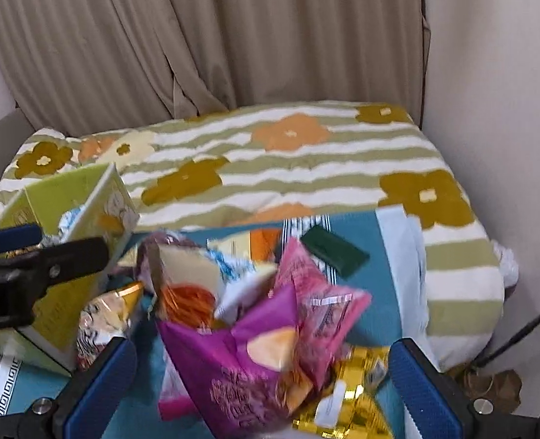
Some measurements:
What's the z-distance of pixel <414, 239> from the camera? [inches]
=> The distance between the lens and pixel <414, 239> is 15.3 inches.
Along the viewing direction, how far away is pixel <272, 30>? [inches]
=> Judging by eye, pixel <272, 30> is 48.1 inches from the camera.
Compare pixel <362, 410> with pixel <158, 15>: which one is closer to the camera?
=> Of pixel <362, 410> and pixel <158, 15>, the lower depth value goes to pixel <362, 410>.
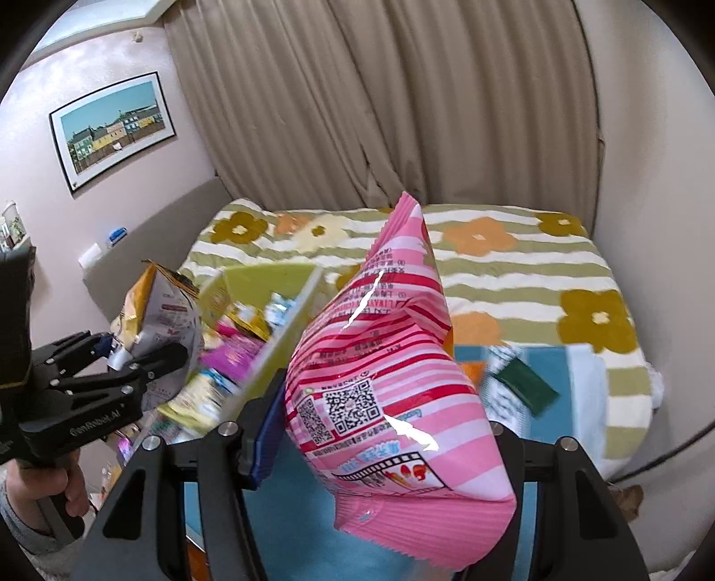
What's the z-distance of pixel <254, 182> from the camera? [inches]
=> The distance between the lens and pixel <254, 182> is 60.3 inches.
Along the viewing direction, how far away is pixel <180, 176>? [inches]
=> Judging by eye, pixel <180, 176> is 52.1 inches from the camera.
Compare pixel <191, 111> with pixel <443, 242>: which one is closer to the camera?
=> Of pixel <191, 111> and pixel <443, 242>, the lower depth value goes to pixel <443, 242>.
